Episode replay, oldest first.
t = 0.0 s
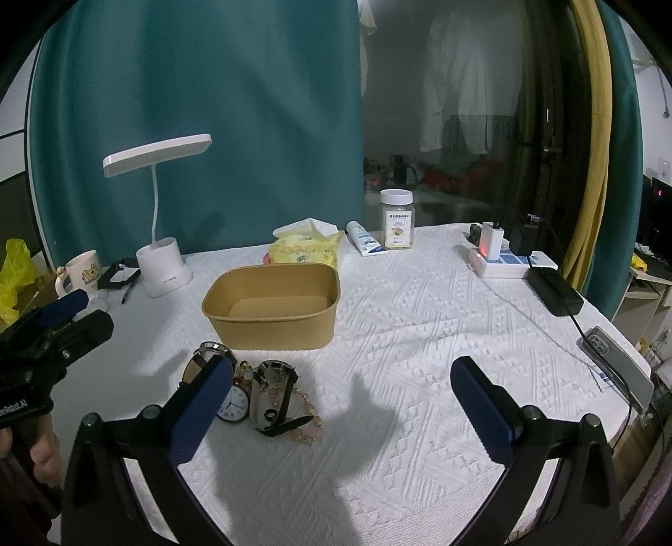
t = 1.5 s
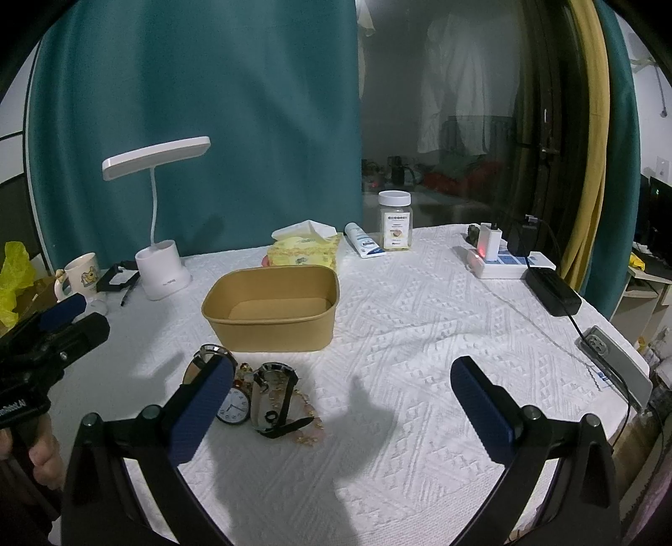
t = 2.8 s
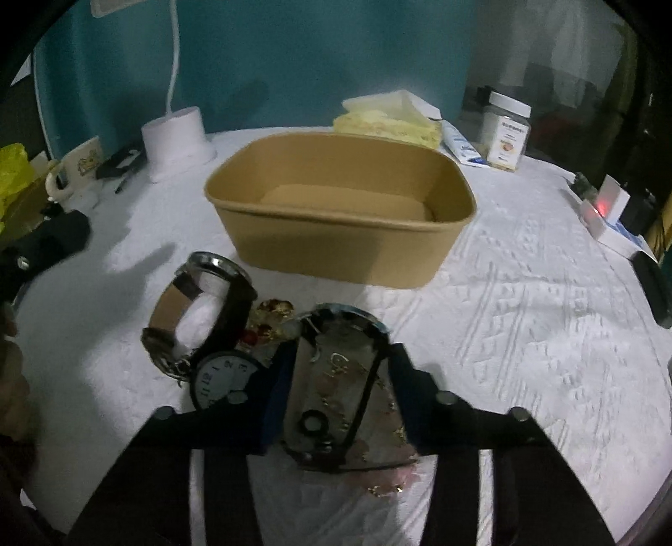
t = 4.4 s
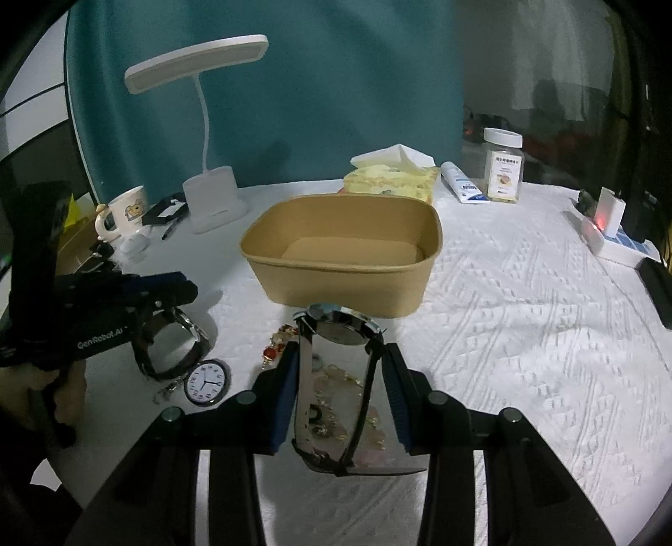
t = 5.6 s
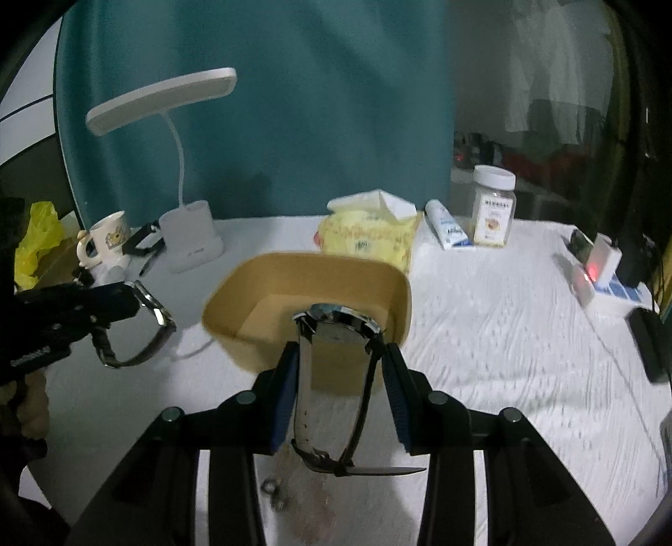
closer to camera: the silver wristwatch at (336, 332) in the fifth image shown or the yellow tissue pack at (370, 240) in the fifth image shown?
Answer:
silver wristwatch
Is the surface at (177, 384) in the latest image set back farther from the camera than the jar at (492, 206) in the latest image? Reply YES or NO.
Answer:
NO
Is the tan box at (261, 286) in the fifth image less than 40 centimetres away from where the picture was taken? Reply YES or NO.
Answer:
YES
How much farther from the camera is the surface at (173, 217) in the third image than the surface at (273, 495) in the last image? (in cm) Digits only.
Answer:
8.5
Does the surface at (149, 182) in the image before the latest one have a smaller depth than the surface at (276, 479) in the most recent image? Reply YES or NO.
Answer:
NO
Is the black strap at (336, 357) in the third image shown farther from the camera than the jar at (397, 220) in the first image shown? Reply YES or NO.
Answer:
NO
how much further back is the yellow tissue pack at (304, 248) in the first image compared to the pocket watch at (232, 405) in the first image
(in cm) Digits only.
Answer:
19.8
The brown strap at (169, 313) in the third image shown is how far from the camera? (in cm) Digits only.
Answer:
12.9
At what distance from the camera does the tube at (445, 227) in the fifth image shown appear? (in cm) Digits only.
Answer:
35.9
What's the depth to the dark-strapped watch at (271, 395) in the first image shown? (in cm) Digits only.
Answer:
23.4
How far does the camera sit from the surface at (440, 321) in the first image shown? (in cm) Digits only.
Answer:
31.9
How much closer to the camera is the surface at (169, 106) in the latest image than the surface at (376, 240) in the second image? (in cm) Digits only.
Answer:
39.7
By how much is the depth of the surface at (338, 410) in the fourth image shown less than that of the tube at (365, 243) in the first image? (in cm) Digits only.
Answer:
35.9
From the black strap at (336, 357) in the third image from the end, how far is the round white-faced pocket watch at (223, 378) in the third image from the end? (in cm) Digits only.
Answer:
5.7
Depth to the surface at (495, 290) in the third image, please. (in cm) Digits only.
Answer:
15.9
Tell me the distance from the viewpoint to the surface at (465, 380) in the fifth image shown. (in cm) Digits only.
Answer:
18.5
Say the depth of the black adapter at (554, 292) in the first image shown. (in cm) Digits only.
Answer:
30.6
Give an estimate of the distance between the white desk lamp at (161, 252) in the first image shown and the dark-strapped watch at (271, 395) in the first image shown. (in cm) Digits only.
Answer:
36.0
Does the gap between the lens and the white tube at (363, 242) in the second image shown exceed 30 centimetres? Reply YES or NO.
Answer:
YES
